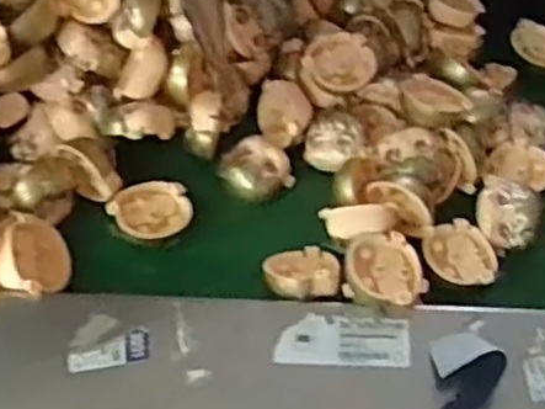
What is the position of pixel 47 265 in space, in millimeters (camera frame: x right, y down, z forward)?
(-141, 38, 527)

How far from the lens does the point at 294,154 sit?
0.580 m

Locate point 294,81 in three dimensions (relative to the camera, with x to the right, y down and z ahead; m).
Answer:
(0.016, -0.091, 0.593)

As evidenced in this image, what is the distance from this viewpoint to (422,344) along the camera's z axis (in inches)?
18.59

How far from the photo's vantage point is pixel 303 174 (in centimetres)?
58.0

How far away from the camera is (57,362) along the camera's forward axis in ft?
1.586

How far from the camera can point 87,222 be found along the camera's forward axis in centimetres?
57.0

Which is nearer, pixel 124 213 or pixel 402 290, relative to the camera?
pixel 402 290

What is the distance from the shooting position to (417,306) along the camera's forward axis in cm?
49.9

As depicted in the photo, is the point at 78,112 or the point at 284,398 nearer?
the point at 284,398

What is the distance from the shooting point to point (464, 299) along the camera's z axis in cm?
50.8

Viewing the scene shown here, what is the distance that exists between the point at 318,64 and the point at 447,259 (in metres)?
0.168

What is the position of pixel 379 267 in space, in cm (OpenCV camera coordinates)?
(6.7, 3.9, 49.9)

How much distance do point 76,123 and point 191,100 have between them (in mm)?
79

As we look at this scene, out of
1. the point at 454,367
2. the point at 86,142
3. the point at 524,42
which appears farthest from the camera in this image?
the point at 524,42

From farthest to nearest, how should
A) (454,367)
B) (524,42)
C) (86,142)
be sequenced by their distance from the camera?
(524,42) > (86,142) > (454,367)

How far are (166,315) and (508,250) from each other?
8.93 inches

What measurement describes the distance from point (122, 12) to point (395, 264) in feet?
0.832

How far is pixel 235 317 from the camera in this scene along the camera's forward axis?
0.488 meters

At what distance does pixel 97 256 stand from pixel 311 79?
19.2cm

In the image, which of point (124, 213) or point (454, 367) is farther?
point (124, 213)

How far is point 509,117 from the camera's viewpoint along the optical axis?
0.570 metres
